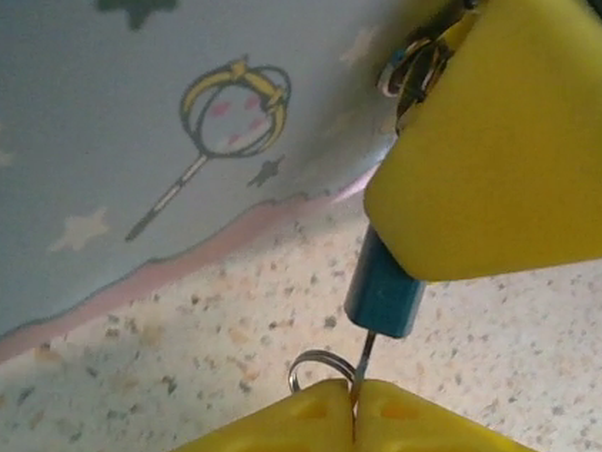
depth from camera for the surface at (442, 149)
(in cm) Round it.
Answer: 6 cm
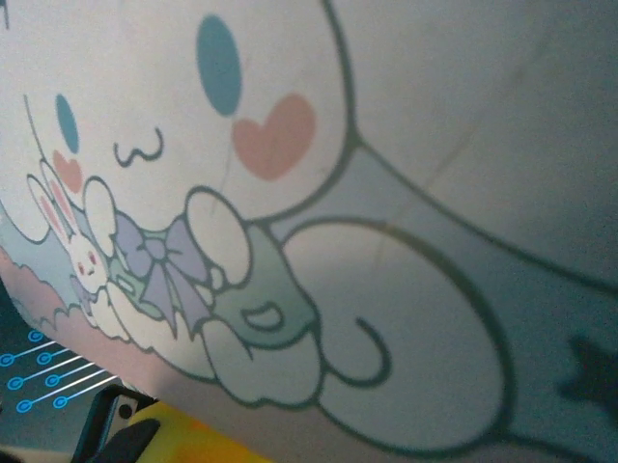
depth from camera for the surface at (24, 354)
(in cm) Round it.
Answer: 52 cm
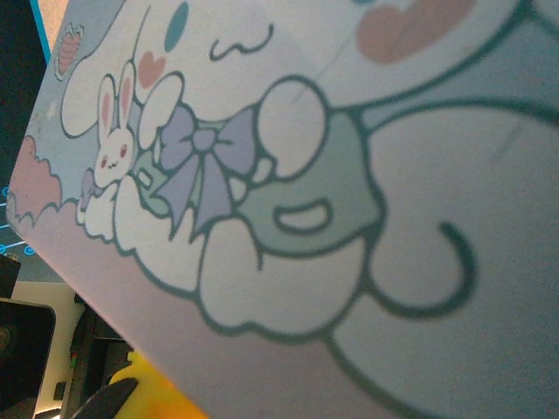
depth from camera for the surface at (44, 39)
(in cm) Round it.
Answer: 50 cm
